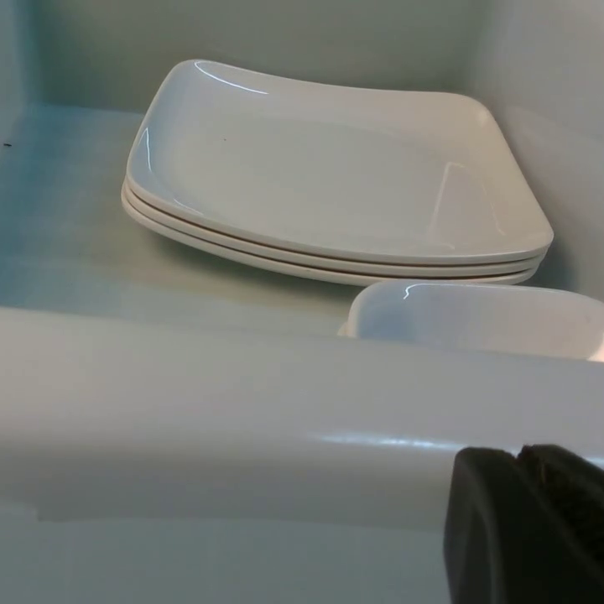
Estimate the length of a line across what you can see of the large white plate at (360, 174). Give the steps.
True span ≈ 24.0 cm
Edge pixels: (135, 141), (532, 194)
Apparent span = sqrt((532 - 135)^2 + (194 - 141)^2) = 401 px
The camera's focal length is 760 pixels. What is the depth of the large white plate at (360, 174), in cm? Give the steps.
Distance = focal length * true span / apparent span = 760 * 24.0 / 401 = 45.5 cm
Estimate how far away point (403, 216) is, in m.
0.448
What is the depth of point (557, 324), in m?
0.311
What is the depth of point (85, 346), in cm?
13.2
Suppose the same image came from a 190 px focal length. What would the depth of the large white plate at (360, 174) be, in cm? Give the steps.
Distance = focal length * true span / apparent span = 190 * 24.0 / 401 = 11.4 cm
